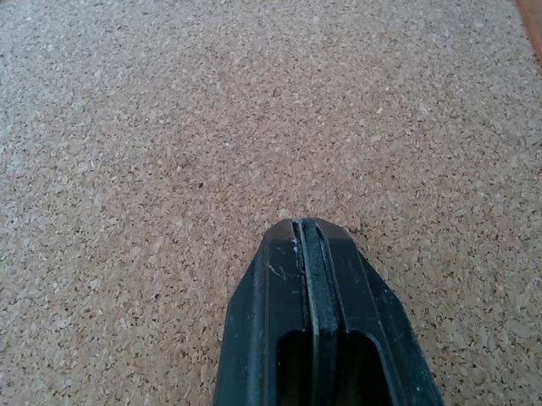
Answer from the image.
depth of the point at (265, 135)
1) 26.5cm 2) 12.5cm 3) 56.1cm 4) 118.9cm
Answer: 2
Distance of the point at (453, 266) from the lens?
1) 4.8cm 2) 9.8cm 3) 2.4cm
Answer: 2
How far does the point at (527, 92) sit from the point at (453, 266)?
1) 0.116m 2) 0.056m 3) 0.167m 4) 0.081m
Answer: 4
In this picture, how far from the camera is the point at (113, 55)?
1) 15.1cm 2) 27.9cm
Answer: 1
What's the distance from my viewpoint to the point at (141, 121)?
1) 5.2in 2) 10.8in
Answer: 1
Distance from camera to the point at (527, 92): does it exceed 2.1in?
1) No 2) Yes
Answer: 2
